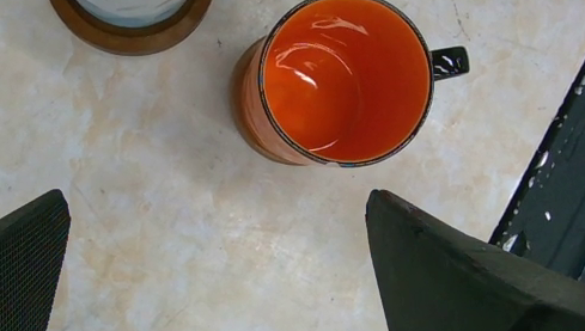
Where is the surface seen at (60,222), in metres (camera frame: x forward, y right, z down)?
(0.133, -0.063, 0.016)

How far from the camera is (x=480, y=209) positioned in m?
0.382

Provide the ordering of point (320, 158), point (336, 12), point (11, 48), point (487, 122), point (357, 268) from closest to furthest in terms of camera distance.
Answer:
point (320, 158) → point (336, 12) → point (11, 48) → point (357, 268) → point (487, 122)

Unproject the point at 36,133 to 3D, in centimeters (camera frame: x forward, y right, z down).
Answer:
(30.4, -16.0, -2.0)

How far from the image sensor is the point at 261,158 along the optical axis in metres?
0.341

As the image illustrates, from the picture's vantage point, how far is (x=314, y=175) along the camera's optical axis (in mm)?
351

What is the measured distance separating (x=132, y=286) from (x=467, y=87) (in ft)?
0.868

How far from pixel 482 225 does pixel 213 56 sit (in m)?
0.219

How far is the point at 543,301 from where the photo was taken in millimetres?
78

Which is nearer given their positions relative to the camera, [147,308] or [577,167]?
[147,308]

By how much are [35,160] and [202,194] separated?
108 mm

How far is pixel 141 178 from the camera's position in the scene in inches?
12.64

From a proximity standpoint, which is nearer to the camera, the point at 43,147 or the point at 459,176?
the point at 43,147

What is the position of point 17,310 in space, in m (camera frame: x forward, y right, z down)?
(0.104, -0.059, 0.031)

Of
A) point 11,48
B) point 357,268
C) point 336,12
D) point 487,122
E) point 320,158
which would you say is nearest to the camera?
point 320,158

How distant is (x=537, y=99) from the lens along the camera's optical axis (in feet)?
1.291

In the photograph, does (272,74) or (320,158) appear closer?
(320,158)

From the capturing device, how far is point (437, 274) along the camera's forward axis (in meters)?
0.108

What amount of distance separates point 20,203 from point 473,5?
0.335 m

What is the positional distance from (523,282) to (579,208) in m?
0.350

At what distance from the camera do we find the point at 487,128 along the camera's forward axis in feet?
1.258

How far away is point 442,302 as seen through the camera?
0.351ft

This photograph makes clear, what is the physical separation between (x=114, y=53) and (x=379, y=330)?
25.3 centimetres
